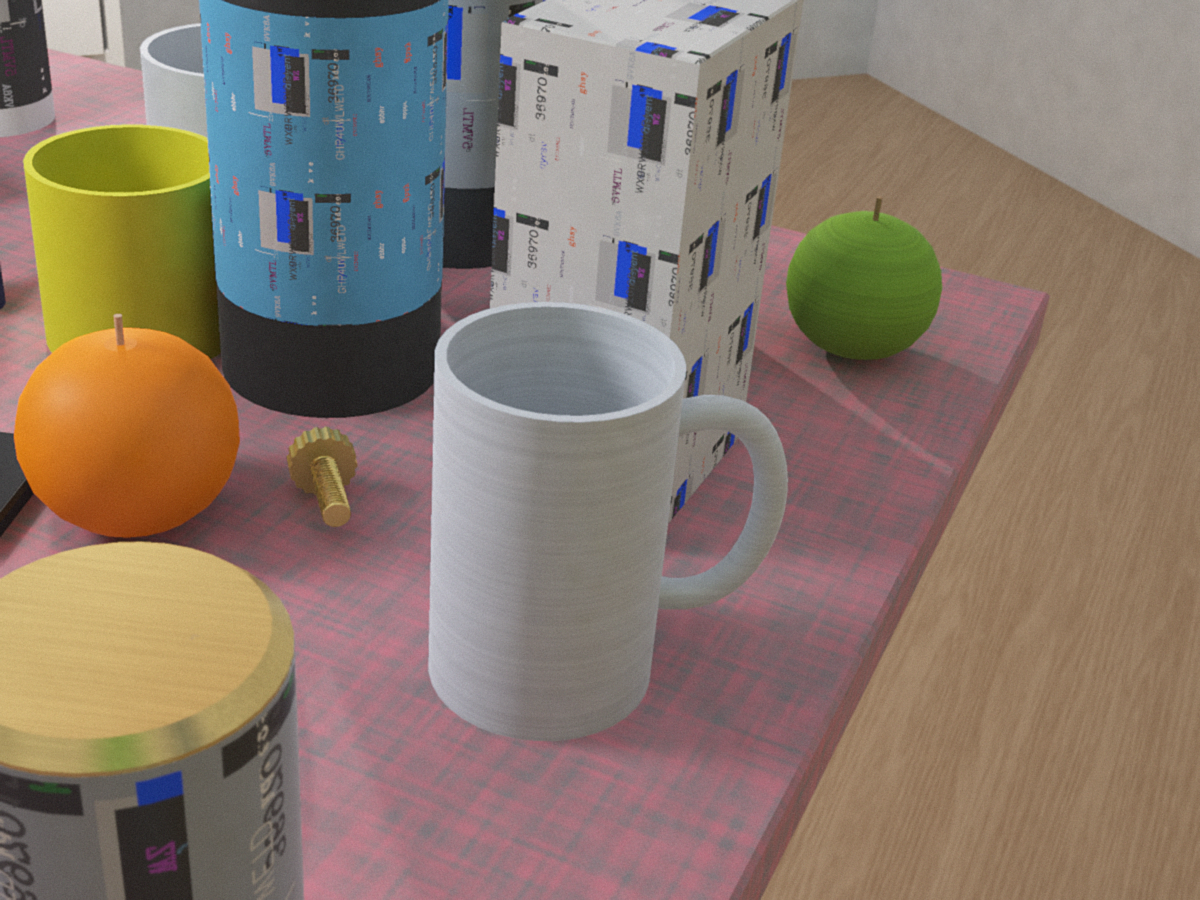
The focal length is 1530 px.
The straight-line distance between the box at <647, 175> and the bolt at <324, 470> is 15.6 centimeters.
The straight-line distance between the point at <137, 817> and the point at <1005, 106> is 358.0 centimeters.
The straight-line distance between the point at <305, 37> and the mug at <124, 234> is 11.6 centimeters.
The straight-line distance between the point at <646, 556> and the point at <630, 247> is 10.6 centimeters.
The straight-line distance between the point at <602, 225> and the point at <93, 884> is 27.0 centimeters.
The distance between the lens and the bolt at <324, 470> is 53.0 centimeters.
